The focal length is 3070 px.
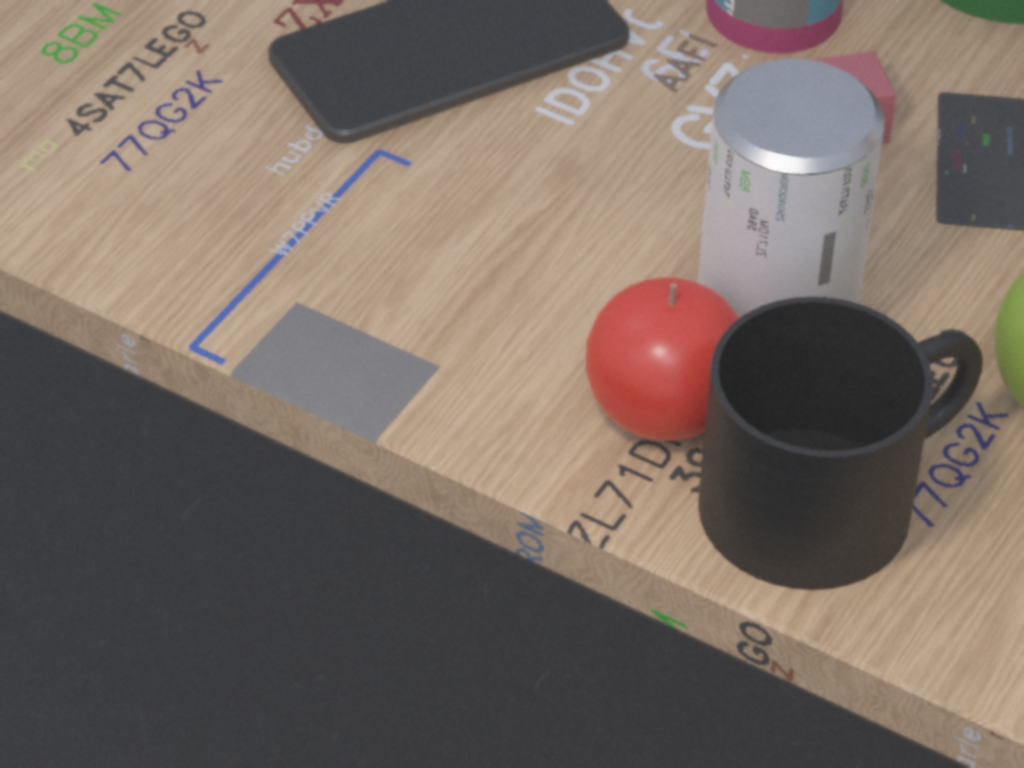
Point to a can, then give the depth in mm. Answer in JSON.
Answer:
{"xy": [790, 184], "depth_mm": 1163}

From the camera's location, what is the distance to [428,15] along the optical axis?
139.0 centimetres

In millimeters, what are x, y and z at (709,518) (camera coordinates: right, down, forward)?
(76, 52, 1180)

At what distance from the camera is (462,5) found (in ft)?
4.579

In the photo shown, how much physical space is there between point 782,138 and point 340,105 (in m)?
0.255

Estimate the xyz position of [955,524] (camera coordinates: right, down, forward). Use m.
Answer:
(0.173, 0.055, 1.195)

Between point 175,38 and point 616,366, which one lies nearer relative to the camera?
point 616,366

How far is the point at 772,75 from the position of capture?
1.191 m

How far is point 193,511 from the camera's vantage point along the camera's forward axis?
2180mm

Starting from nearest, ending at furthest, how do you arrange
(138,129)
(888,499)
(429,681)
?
1. (888,499)
2. (138,129)
3. (429,681)

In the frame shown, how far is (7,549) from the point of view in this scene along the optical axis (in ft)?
7.062

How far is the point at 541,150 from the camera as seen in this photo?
1341 mm

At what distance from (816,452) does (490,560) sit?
104.9 cm

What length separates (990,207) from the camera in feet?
4.330

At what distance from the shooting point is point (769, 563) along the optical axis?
1.165 meters

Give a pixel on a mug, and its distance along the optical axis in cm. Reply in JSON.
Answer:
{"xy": [823, 403], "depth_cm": 121.1}

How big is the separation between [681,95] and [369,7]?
14.9 centimetres

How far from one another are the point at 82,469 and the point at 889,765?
2.019 ft
